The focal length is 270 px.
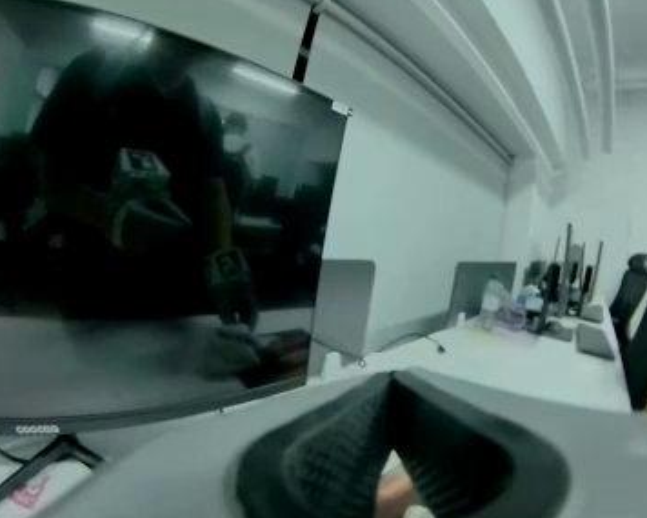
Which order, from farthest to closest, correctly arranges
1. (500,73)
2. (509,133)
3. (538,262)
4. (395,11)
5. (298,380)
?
(538,262), (509,133), (500,73), (395,11), (298,380)

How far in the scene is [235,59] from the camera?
0.640 feet

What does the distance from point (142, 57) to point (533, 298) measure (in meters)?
1.398

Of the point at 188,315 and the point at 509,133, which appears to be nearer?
the point at 188,315

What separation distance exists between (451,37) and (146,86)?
0.891 m

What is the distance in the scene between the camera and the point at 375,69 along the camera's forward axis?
2.333 feet

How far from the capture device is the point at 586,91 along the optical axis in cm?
138.7

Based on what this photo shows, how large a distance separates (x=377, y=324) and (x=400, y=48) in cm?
93.7

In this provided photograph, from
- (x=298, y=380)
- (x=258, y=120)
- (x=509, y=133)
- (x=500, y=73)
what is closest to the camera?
(x=258, y=120)

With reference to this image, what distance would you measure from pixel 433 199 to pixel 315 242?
0.842 meters

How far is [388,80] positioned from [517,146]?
1008 millimetres

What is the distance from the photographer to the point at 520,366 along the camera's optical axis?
545 mm

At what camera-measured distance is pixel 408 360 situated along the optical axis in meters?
0.604

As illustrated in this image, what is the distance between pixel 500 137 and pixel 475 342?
3.739 feet

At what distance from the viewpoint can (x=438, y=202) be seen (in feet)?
3.308

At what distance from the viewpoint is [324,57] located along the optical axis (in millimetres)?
617

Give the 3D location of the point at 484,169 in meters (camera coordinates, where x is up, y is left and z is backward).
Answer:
(0.457, -0.819, -1.202)

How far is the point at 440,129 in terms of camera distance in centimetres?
93.9

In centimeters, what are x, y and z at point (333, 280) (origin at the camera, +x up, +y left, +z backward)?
(-3.9, -1.7, -48.0)

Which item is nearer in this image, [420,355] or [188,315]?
[188,315]

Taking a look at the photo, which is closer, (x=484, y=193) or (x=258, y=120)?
(x=258, y=120)

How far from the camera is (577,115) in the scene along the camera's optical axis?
0.946 m

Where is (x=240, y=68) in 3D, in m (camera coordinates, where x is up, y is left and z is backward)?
(0.159, 0.075, -0.200)
